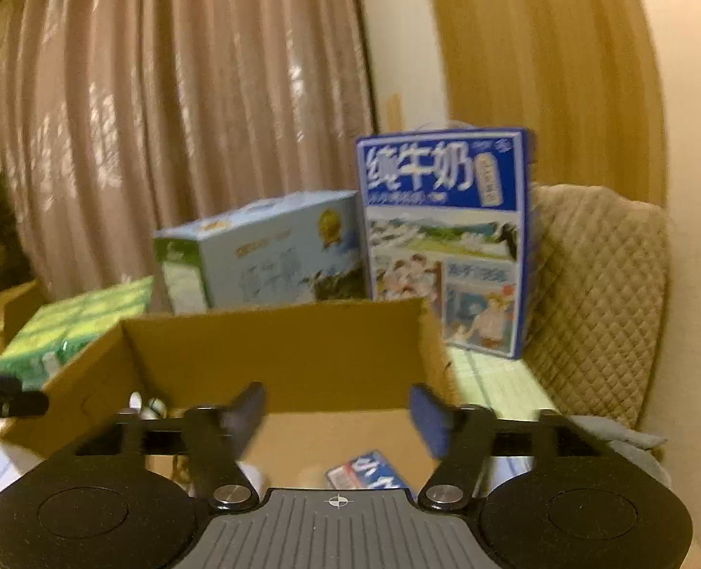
The picture puts point 197,198 at a depth of 125.0cm.
Point 608,244 has a depth from the camera of 49.1cm.
The front-to-back separation from point 574,294 back to point 193,88 is 63.4cm.
In this photo, of point 191,184 and point 606,145, the one closer to the camera is point 606,145.
The distance separating point 193,88 and point 606,145 is roughly 132.7cm.
